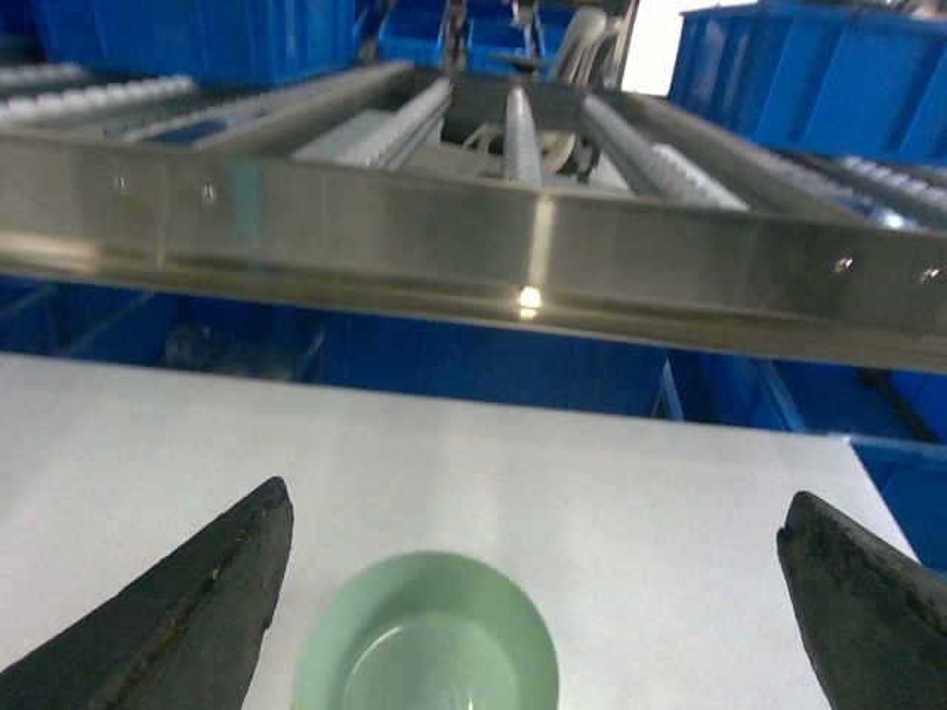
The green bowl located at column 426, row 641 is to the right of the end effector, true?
No.
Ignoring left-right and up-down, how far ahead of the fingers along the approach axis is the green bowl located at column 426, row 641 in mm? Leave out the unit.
127
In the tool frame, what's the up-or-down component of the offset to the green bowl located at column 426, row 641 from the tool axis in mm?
down 222
